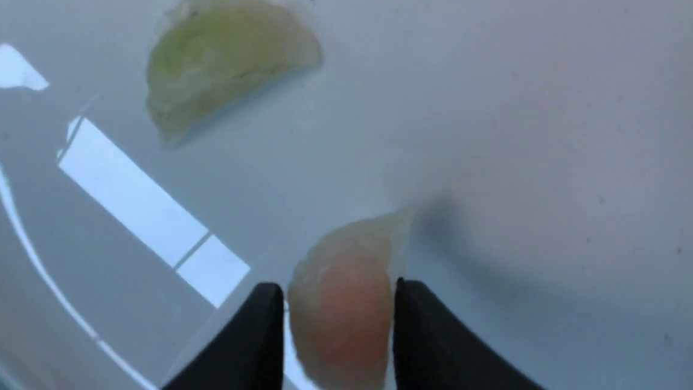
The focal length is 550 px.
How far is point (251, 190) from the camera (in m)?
0.157
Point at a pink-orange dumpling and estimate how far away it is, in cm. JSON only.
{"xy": [343, 311], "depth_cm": 11.5}
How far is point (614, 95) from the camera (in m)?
0.126
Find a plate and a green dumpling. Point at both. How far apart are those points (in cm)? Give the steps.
Plate: pixel (523, 106), depth ≈ 13.2 cm
Green dumpling: pixel (221, 58), depth ≈ 14.3 cm
Offset in the image plane ≈ 7.6 cm
Depth offset = 14.3 - 13.2 = 1.1 cm
Total distance = sqrt(offset in the image plane^2 + depth offset^2) = sqrt(7.6^2 + 1.1^2) = 7.7 cm
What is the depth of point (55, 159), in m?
0.170
